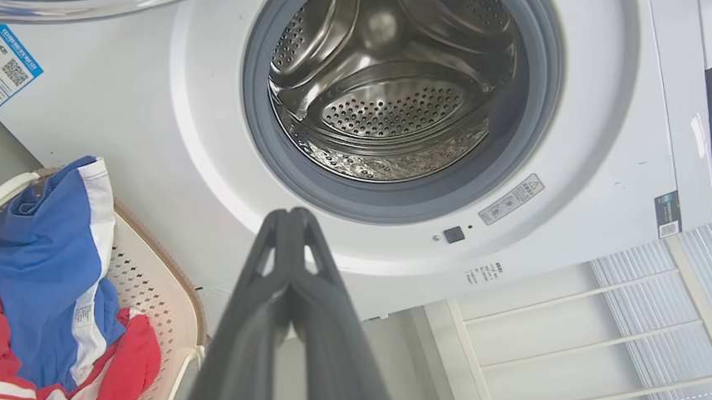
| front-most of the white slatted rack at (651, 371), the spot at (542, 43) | spot at (542, 43) |
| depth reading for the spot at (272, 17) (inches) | 16.4 |
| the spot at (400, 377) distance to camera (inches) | 64.4 |
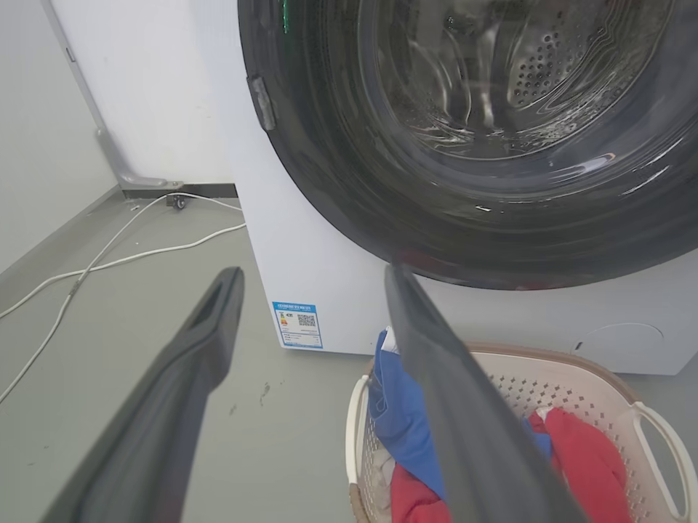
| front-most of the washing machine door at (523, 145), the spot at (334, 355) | washing machine door at (523, 145) |
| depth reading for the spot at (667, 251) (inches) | 13.7 |
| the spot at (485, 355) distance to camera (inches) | 17.9 |
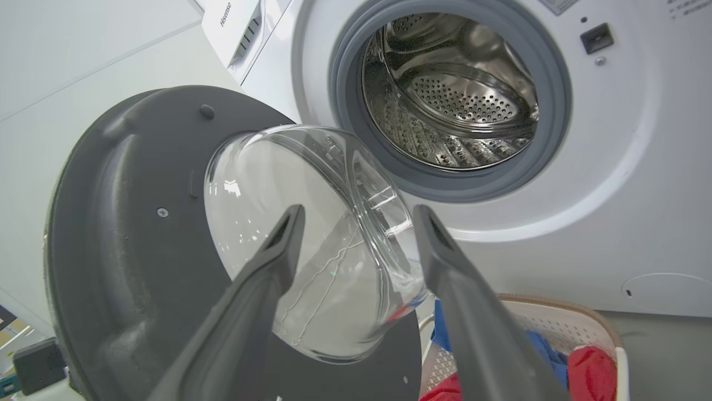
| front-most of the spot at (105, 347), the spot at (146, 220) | spot at (105, 347) |
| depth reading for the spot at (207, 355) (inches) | 2.3 |
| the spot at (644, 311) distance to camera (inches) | 16.5 |
